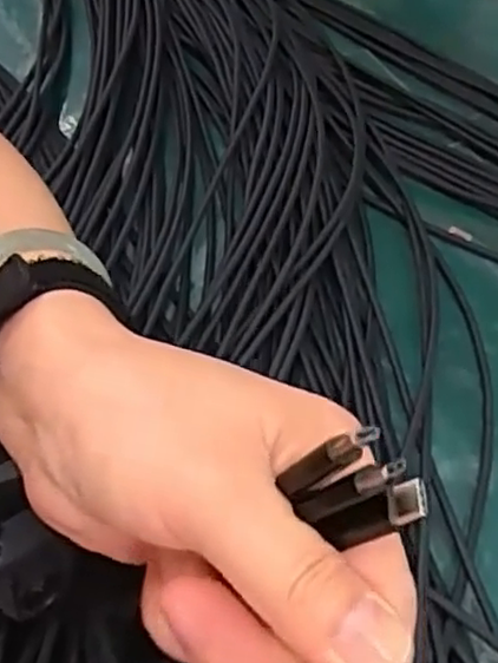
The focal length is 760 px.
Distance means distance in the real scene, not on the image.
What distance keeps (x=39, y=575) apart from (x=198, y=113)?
11.09 inches

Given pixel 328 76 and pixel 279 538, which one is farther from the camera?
pixel 328 76

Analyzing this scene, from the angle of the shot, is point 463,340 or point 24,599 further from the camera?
point 463,340

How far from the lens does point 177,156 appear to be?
0.424 m

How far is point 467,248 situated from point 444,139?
7.6 cm

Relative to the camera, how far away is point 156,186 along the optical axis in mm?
409

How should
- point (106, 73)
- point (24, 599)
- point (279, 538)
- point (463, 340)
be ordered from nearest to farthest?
1. point (279, 538)
2. point (24, 599)
3. point (463, 340)
4. point (106, 73)

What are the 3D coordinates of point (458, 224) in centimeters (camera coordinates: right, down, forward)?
(11.3, -5.8, 40.4)

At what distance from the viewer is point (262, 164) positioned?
0.400 m

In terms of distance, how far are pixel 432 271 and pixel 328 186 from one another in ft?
0.230

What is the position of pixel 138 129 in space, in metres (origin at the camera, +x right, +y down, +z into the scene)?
(-0.063, -0.115, 0.422)

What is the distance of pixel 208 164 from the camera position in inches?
16.52

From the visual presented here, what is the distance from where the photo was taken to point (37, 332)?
209 millimetres

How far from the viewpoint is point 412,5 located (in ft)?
1.616

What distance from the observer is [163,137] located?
0.429m

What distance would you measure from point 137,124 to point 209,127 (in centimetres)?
4.3

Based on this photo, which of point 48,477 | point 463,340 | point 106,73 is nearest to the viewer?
point 48,477

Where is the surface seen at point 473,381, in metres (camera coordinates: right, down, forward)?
(0.105, 0.022, 0.362)

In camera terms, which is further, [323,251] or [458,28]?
[458,28]

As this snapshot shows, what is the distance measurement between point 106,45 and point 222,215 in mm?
145

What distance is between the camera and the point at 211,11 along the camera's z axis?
449 mm

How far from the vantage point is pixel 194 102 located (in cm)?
44.6

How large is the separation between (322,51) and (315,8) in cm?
5.0
